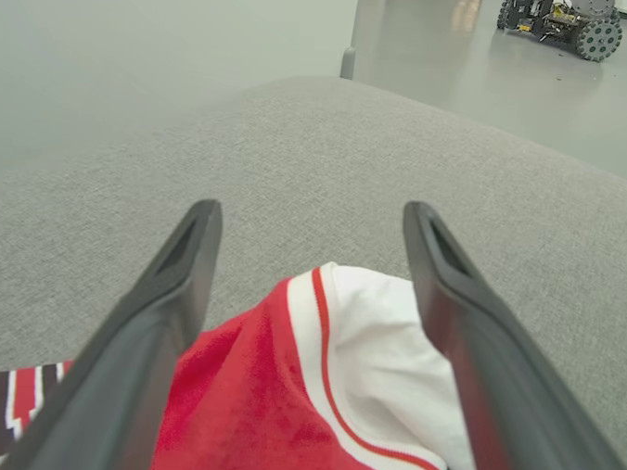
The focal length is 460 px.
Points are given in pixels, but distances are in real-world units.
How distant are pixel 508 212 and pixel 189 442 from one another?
288mm

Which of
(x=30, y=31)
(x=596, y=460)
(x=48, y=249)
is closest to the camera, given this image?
(x=596, y=460)

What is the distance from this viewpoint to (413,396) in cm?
18.3

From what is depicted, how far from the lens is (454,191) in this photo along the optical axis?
362 millimetres

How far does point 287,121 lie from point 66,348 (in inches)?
11.63

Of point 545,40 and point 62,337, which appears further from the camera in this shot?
point 545,40

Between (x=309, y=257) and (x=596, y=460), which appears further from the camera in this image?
(x=309, y=257)

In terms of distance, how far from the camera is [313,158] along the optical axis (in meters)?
0.377

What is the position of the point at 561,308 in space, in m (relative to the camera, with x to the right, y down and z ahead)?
(0.146, 0.042, 0.274)

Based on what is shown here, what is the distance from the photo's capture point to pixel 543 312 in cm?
26.8

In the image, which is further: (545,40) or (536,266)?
(545,40)

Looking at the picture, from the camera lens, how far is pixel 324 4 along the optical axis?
0.944 m

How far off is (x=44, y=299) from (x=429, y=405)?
0.182 m

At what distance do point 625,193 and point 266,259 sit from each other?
1.108 feet

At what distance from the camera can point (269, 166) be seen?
1.162 feet

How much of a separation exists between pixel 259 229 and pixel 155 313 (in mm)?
213

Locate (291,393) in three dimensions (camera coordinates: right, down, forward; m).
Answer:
(-0.007, 0.054, 0.161)

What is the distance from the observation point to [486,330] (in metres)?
0.074

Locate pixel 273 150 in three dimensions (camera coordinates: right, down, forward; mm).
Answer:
(-34, -72, 377)

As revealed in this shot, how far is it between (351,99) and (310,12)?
51.6 cm

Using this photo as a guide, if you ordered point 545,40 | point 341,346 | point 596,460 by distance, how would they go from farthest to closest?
point 545,40, point 341,346, point 596,460

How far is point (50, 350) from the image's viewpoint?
19.7 cm

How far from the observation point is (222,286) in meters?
0.244
